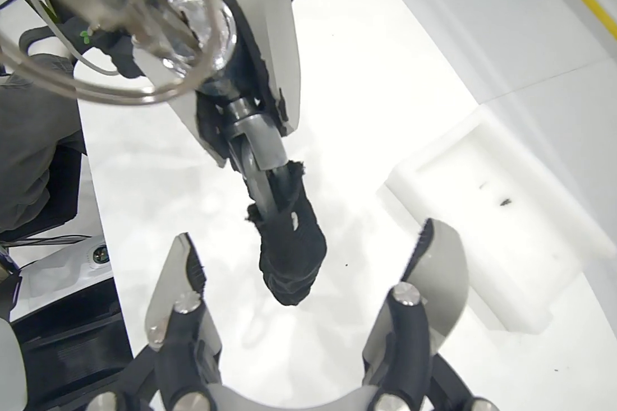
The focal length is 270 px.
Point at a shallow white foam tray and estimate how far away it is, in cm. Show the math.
Position in the image: (527, 237)
Edge pixels: (433, 141), (563, 289)
Span in the image = sqrt((563 - 433)^2 + (289 - 141)^2) = 197 px
True span: about 25.9 cm
Depth = focal length * true span / span in the image = 270 * 25.9 / 197 = 35.5 cm
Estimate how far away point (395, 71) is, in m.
0.43
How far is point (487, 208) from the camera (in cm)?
35.2
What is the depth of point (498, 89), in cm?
108.4
